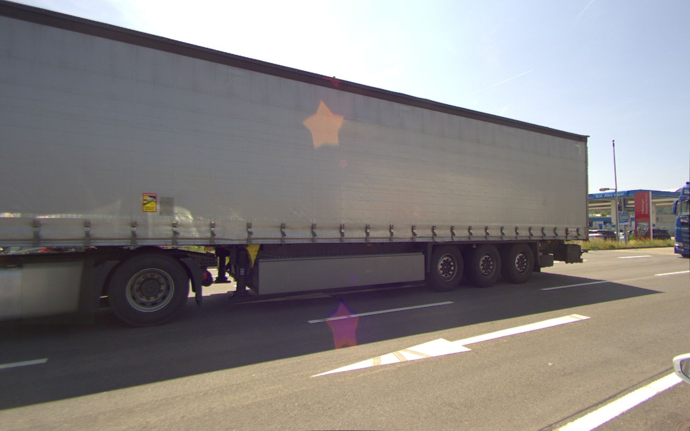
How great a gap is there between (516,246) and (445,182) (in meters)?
3.01

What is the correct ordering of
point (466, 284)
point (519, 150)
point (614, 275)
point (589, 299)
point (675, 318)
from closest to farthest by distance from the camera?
1. point (675, 318)
2. point (589, 299)
3. point (466, 284)
4. point (519, 150)
5. point (614, 275)

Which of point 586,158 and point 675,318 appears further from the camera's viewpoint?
point 586,158

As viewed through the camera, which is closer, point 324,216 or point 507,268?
point 324,216

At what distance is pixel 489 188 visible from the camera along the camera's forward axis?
334 inches

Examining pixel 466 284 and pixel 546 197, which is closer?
pixel 466 284

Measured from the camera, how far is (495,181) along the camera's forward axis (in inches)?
336

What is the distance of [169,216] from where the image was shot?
5060mm

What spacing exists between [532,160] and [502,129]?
136 cm

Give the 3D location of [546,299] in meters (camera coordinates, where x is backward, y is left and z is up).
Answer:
(-7.00, -3.93, -1.54)

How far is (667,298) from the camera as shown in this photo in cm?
720

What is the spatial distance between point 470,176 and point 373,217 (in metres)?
2.81

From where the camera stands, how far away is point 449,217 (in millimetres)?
7811

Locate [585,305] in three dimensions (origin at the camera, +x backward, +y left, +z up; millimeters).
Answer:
(-6415, -4320, -1522)

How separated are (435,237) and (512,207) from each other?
105 inches

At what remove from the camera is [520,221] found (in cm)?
910

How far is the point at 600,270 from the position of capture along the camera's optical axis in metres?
11.3

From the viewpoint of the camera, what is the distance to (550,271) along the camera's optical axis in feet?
35.6

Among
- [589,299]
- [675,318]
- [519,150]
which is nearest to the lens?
[675,318]

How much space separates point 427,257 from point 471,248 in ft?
6.56

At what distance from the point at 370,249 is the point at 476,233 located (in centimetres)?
279

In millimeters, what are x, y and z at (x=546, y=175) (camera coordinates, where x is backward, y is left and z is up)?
(-9550, -5380, 1118)

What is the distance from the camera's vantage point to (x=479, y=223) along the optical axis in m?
8.25
